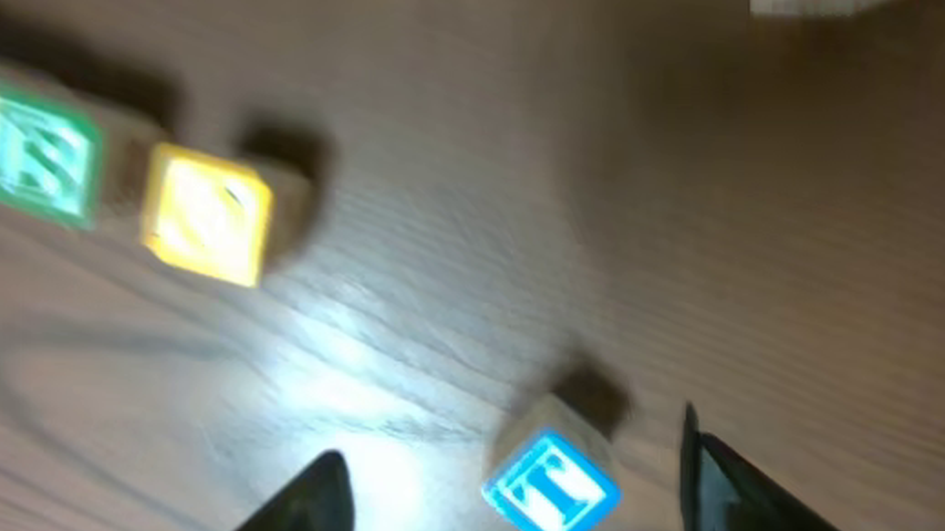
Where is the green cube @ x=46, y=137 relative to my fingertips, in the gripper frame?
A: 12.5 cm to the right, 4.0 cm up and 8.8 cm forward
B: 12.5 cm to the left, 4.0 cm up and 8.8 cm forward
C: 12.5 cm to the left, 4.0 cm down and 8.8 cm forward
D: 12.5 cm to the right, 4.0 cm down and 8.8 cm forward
B

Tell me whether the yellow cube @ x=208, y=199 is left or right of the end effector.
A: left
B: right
A

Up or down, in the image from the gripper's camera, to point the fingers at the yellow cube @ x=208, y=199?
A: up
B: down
A

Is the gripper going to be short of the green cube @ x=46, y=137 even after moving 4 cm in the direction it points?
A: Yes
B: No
A

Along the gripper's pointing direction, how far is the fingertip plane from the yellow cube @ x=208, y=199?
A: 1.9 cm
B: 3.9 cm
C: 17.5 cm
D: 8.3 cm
D

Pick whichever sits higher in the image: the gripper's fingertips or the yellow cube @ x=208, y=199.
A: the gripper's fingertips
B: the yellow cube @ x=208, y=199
B

